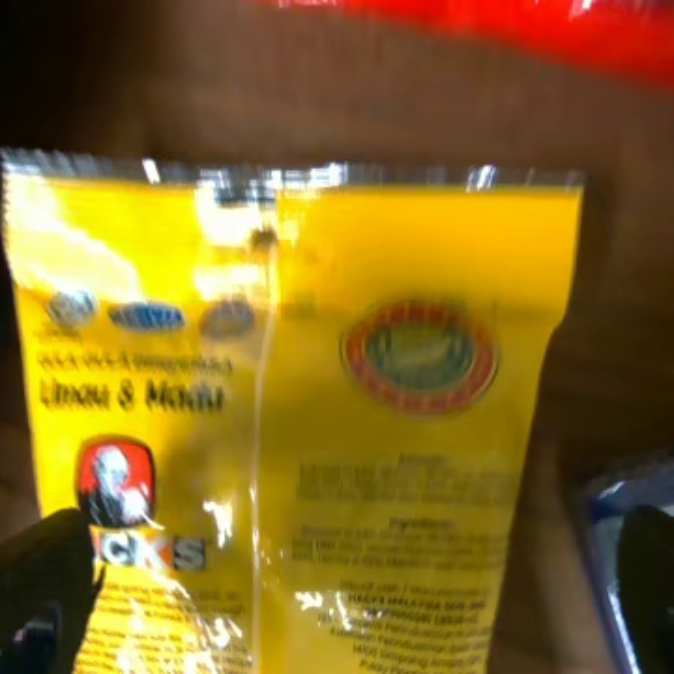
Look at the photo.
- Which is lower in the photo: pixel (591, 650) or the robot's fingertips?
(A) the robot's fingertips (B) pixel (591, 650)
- (B)
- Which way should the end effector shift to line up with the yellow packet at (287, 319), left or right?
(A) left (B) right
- (A)
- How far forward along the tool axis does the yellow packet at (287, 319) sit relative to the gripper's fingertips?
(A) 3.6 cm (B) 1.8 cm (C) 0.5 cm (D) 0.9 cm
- (A)
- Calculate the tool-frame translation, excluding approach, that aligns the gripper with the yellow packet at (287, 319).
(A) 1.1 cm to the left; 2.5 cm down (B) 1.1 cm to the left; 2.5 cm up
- (B)
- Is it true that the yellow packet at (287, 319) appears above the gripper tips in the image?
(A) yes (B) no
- (A)
